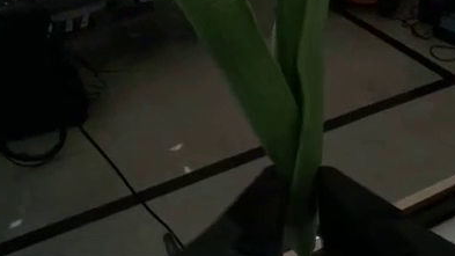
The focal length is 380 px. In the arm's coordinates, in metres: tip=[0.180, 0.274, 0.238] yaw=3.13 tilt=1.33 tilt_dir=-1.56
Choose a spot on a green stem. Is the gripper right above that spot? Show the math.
Green stem: pixel (300, 140)
Going straight down, the gripper lands at: (303, 186)
Gap right in the image ≈ -0.001 m
Gap up in the image ≈ 0.000 m
Image right, in the arm's axes = (cos(yaw), sin(yaw)) = (cos(3.13), sin(3.13)) = (-1.000, 0.012)
Image up, in the arm's axes = (-sin(yaw), cos(yaw)) = (-0.012, -1.000)
Move = gap right · image right + gap up · image up = -0.001 · (-1.000, 0.012) + 0.000 · (-0.012, -1.000) = (0.001, 0.000) m
Target = tip + move = (0.180, 0.274) + (0.001, 0.000) = (0.181, 0.274) m
Distance to move = √(0.001² + 0.000²) = 0.001 m
Lined up (within 0.02 m)? 0.001 < 0.02, so yes
